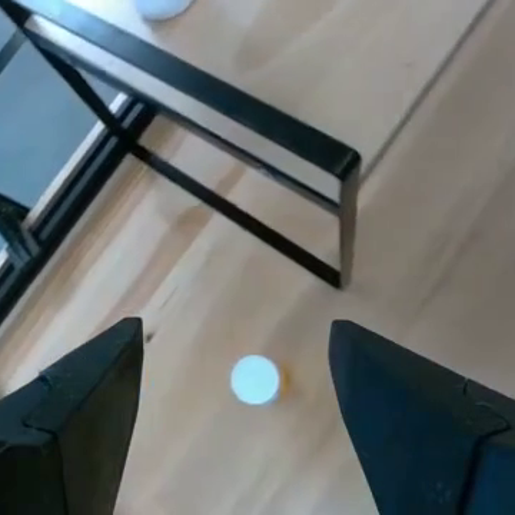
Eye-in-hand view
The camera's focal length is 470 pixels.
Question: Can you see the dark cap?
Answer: No

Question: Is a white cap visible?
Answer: Yes

